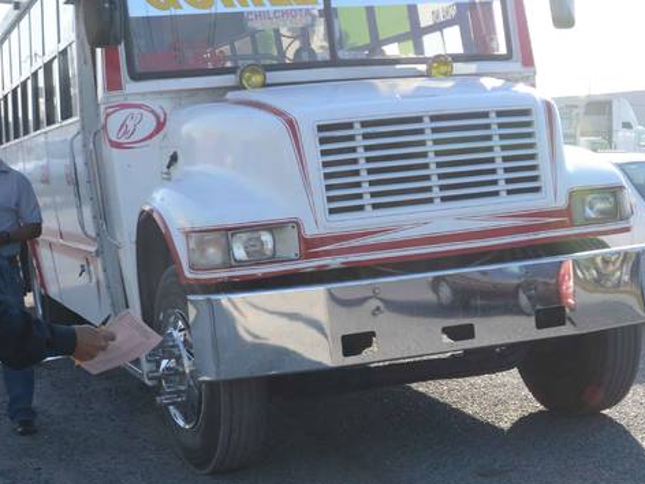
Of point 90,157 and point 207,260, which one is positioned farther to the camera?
point 90,157

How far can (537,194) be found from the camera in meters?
7.23

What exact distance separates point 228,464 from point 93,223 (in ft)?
7.04

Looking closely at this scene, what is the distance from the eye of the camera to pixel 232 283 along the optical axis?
701 centimetres

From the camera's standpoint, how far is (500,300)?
23.1ft

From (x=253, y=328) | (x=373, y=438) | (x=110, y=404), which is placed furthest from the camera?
(x=110, y=404)

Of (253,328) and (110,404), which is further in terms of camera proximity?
(110,404)

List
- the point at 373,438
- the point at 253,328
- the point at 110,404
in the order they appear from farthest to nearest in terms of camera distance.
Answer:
the point at 110,404, the point at 373,438, the point at 253,328

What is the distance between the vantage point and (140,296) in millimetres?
7952

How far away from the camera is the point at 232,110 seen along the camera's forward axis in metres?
7.32

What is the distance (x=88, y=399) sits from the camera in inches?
392

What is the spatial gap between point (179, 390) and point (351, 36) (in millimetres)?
2209

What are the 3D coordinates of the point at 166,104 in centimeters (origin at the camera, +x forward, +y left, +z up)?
(784, 83, 73)

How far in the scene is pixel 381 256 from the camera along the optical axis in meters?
6.97

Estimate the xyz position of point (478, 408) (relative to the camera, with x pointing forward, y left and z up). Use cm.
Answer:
(888, -99, -106)

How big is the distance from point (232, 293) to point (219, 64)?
1.59 metres

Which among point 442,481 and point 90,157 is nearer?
point 442,481

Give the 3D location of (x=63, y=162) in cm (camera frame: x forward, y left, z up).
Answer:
(962, 168, 51)

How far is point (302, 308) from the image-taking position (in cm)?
678

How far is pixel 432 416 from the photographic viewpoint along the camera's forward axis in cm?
867

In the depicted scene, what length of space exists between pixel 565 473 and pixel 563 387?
134 cm

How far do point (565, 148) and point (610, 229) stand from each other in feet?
1.67

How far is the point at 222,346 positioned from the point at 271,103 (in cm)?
127
